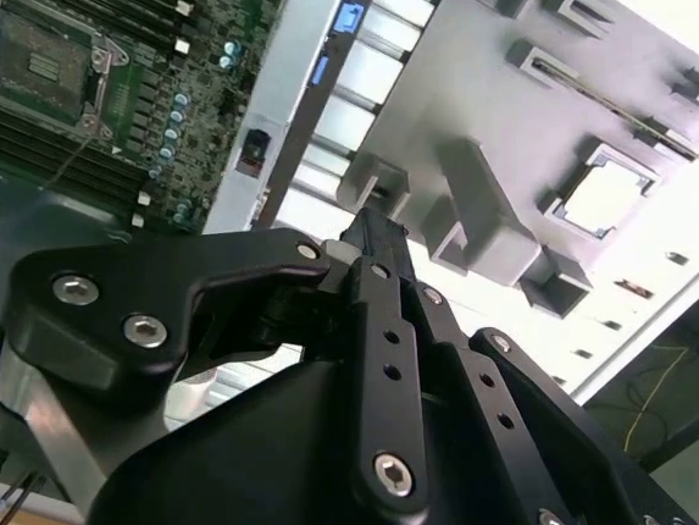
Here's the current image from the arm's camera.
what is distance of the socket near (40, 57) to the camera
[cm]
roughly 31.2cm

What's the additional depth of pixel (92, 257) compared with pixel (114, 514) in cm?
roughly 2.7cm

Tell me which of pixel (65, 396) and pixel (127, 195) sits nearer to the lens.
pixel (65, 396)

When you look at this picture and think about how far things are from the camera, which would you say is nearer, pixel (157, 206) or pixel (72, 414)?
pixel (72, 414)

Report the depth value at pixel (464, 399). [cm]
roughly 8.8cm

